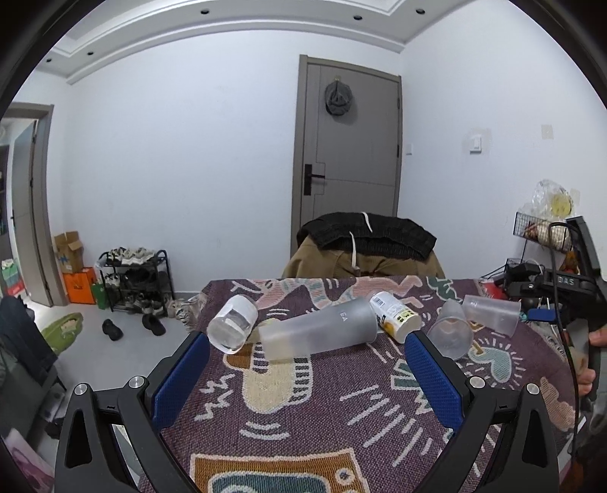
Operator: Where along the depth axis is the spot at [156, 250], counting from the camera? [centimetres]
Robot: I'd estimate 165.2 cm.
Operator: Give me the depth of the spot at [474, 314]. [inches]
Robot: Estimated at 17.3 in.
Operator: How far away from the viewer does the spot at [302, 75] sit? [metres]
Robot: Approximately 1.356 m.
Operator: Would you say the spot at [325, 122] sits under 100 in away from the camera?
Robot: Yes
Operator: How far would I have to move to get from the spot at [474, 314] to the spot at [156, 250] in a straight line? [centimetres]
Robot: About 204.6 cm apart.
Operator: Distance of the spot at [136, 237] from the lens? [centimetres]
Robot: Roughly 157.6 cm.
